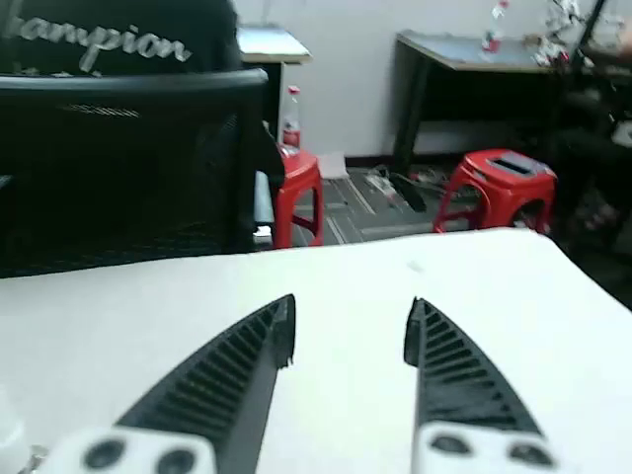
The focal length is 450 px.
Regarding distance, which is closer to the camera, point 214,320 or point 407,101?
point 214,320

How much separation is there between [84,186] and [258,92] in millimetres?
245

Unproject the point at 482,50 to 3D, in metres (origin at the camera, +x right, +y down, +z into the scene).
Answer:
(0.716, -0.754, 1.879)

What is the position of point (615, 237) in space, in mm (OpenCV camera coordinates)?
(1111, 21, 1638)

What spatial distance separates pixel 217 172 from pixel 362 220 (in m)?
1.38

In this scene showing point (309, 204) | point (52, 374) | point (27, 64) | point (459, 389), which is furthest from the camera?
point (309, 204)

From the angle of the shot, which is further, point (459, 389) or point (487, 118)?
point (487, 118)

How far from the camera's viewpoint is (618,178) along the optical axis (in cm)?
155.1

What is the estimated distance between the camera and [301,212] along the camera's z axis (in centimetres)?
178.6

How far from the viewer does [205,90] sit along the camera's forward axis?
46.9cm

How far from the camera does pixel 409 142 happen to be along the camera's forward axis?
2179 mm

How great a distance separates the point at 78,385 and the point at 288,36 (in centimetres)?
164.2

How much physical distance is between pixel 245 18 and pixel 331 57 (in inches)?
16.32

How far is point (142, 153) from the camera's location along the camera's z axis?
53.3 cm

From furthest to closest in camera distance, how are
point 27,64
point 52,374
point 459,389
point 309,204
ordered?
point 309,204, point 27,64, point 52,374, point 459,389

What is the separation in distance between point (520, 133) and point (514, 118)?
125 millimetres

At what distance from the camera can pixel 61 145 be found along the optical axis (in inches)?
19.61

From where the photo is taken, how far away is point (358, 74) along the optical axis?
6.961ft

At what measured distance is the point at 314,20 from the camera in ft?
6.38

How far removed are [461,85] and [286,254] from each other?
1.91 metres

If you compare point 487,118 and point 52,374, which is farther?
point 487,118

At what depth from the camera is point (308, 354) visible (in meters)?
0.38

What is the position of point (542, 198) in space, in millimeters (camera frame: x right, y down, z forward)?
(784, -111, 1524)
